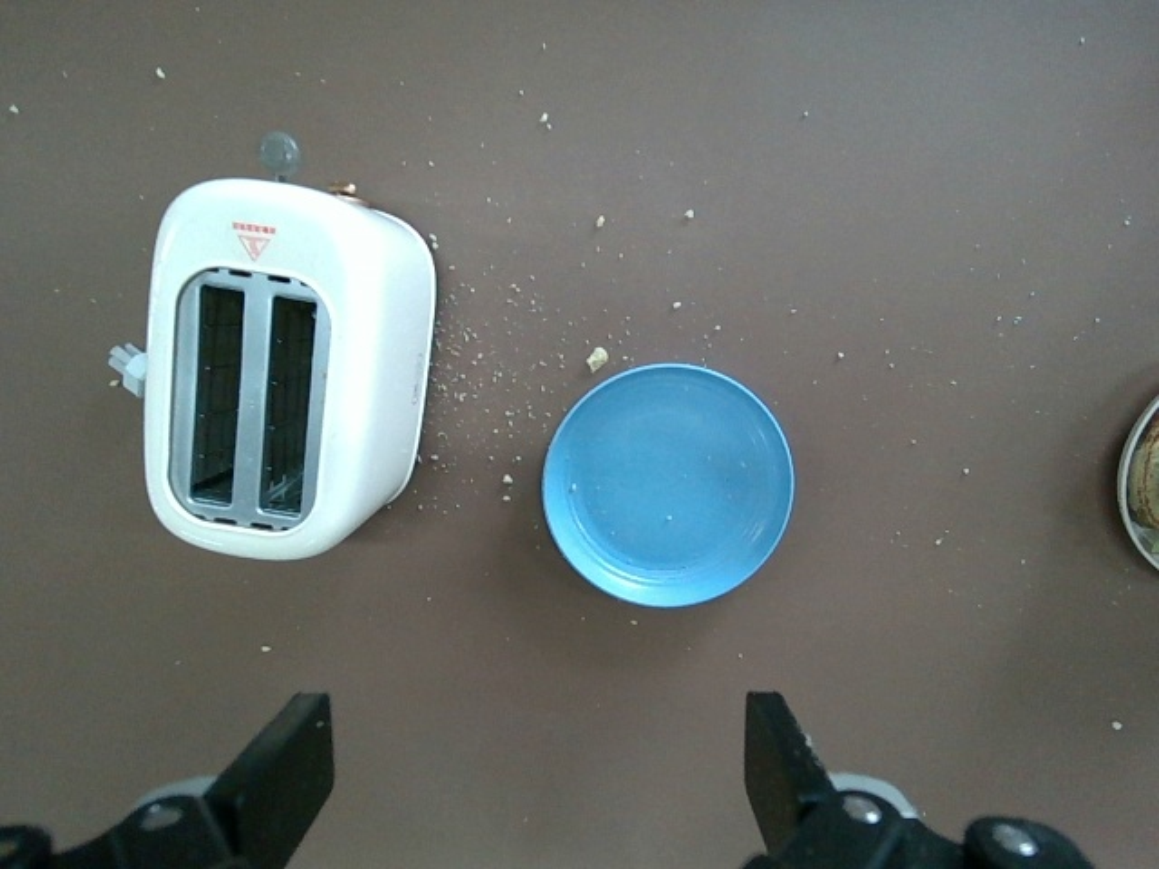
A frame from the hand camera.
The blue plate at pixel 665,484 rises 2 cm from the table.
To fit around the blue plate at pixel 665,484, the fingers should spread 20 cm.
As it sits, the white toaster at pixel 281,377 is 17 cm tall.
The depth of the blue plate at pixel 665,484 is 57 cm.
